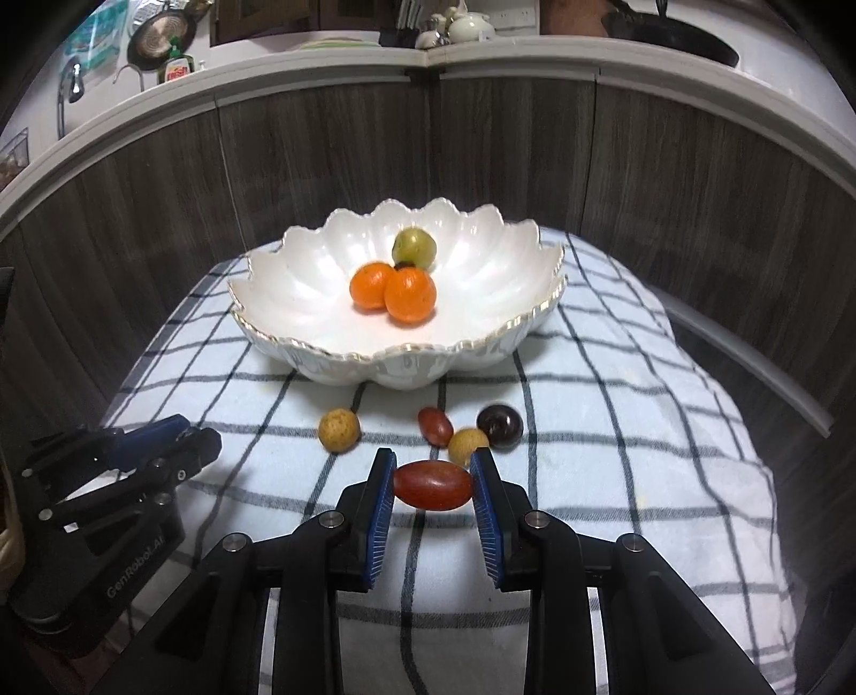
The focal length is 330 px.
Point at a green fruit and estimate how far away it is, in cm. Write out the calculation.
Pixel: (414, 247)
Edges: (394, 242), (436, 251)
Apparent span = sqrt((436 - 394)^2 + (251 - 242)^2) = 43 px
Real span ≈ 4.5 cm
Distance = focal length * real span / apparent span = 330 * 4.5 / 43 = 34.5 cm
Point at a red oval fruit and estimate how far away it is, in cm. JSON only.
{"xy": [435, 486], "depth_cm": 10.6}
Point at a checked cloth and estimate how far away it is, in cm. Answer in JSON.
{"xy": [634, 440], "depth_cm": 18.6}
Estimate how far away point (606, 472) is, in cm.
17.3
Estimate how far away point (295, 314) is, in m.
0.289
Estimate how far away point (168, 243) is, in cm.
38.4
